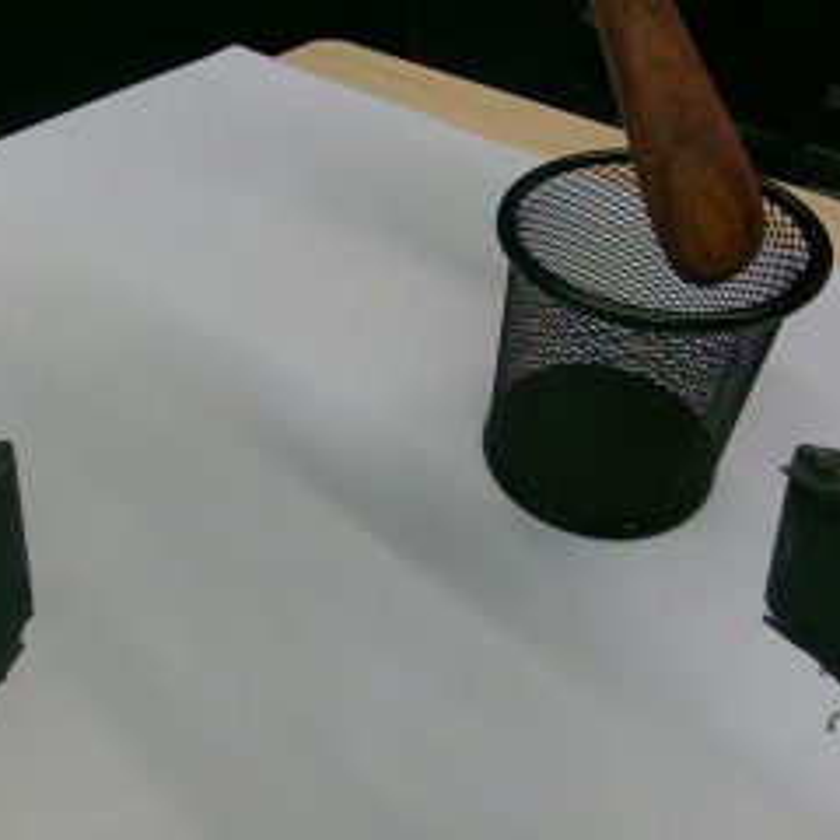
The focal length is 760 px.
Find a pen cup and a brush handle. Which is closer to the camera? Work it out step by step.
Pen cup: at (635, 348), depth ~ 19.9 cm
Brush handle: at (698, 176), depth ~ 17.7 cm
Depths: 17.7 < 19.9
Closer: brush handle
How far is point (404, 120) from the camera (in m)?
0.483
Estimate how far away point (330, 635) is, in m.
0.239
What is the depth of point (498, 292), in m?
0.355
